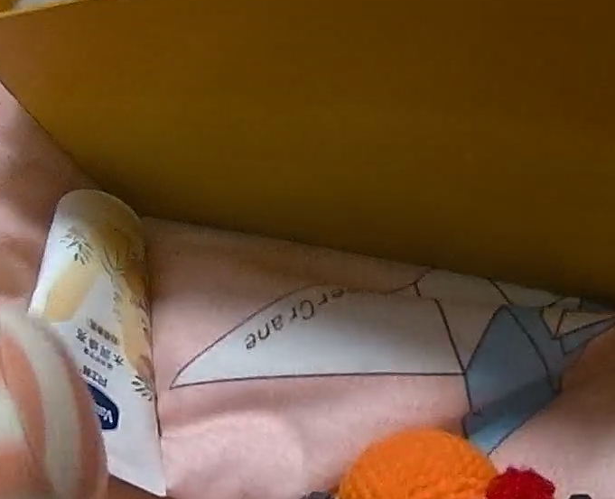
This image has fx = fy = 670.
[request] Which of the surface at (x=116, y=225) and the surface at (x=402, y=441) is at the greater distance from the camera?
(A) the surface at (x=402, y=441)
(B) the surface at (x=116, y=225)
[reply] B
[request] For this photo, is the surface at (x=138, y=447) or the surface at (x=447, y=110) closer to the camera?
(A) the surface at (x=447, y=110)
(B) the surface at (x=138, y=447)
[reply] A
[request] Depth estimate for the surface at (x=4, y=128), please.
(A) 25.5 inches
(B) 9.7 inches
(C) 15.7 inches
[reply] B
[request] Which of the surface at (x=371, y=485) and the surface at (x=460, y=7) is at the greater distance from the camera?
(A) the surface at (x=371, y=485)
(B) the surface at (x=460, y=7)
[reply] A
